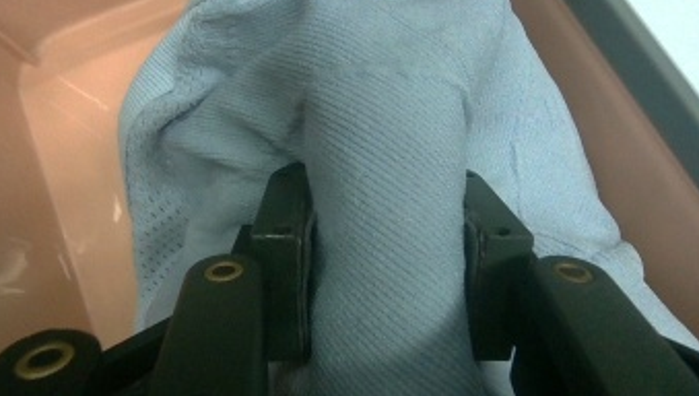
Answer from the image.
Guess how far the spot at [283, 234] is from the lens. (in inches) approximately 3.0 inches
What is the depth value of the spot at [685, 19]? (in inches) approximately 8.6 inches
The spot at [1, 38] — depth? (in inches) approximately 7.1 inches
